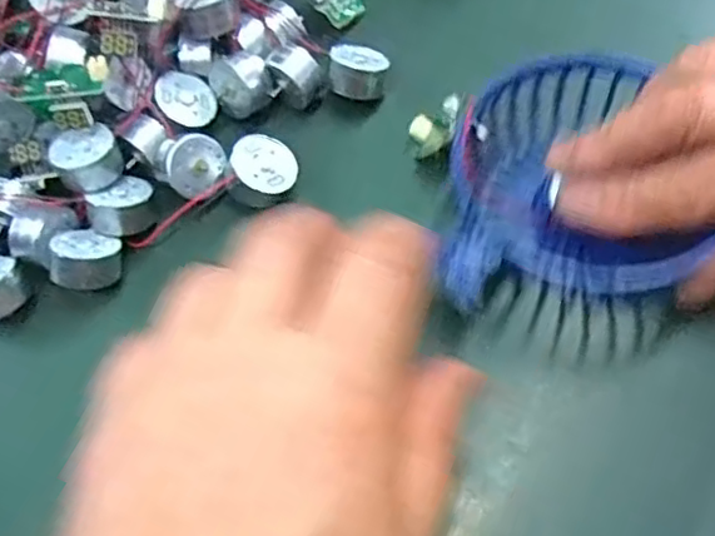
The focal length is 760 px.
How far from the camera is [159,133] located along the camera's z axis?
281mm

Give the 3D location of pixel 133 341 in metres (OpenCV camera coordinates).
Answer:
(-0.053, 0.017, 0.179)

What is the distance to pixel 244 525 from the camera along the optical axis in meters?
0.14

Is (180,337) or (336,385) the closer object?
(336,385)

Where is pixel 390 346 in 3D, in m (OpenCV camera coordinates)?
(0.007, 0.016, 0.153)

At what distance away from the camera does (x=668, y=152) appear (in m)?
0.23

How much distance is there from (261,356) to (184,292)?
3.8cm

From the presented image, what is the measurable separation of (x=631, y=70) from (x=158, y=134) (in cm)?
17.1

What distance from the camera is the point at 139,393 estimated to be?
0.532 feet

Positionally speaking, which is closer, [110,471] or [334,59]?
[110,471]

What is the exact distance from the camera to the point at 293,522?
0.447 feet

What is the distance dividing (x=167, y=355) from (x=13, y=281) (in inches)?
4.95

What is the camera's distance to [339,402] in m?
0.14

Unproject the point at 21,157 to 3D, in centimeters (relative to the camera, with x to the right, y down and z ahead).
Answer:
(-12.5, -4.1, 28.0)

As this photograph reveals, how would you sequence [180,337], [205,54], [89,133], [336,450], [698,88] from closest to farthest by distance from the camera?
[336,450], [180,337], [698,88], [89,133], [205,54]

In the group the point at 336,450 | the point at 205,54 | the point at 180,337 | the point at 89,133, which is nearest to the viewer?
the point at 336,450

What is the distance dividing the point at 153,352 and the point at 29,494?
5.34 inches

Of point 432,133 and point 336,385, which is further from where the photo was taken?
point 432,133

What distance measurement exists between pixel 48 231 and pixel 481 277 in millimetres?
152

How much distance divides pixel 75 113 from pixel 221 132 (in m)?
0.06

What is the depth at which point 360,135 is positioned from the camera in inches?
11.80

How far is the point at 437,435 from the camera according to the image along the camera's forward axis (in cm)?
17.8

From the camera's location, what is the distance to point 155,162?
0.28 metres
